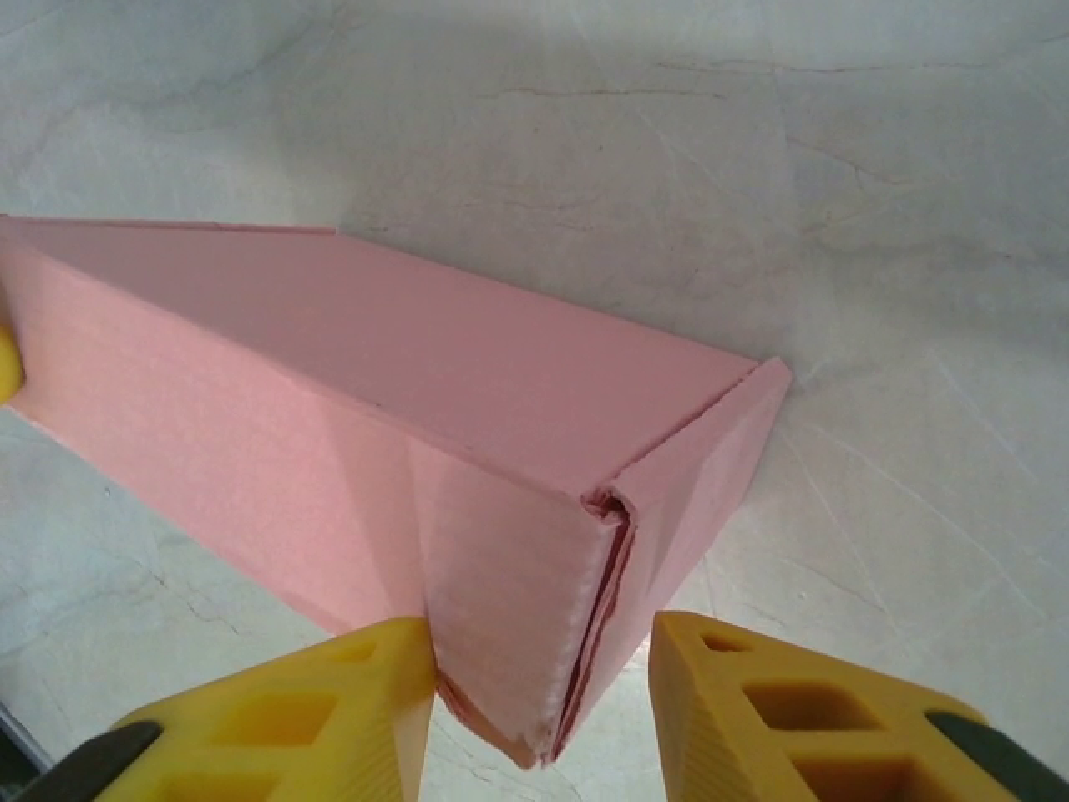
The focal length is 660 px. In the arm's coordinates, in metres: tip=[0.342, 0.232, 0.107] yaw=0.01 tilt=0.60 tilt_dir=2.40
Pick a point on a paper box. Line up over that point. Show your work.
Paper box: pixel (395, 433)
Going straight down, the gripper lands at: (537, 650)
Error right in the image ~ -0.014 m
Error up in the image ~ 0.032 m
Image right, in the arm's axes = (cos(yaw), sin(yaw)) = (cos(0.01), sin(0.01)) = (1.000, 0.010)
Image up, in the arm's axes = (-sin(yaw), cos(yaw)) = (-0.010, 1.000)
Move = error right * image right + error up * image up = -0.014 * (1.000, 0.010) + 0.032 * (-0.010, 1.000) = (-0.014, 0.032) m
Target = tip + move = (0.342, 0.232) + (-0.014, 0.032) = (0.328, 0.264) m
Distance to move = sqrt((-0.014)**2 + 0.032**2) = 0.035 m
Lined up before the move (within 0.02 m)? 0.035 >= 0.02, so no
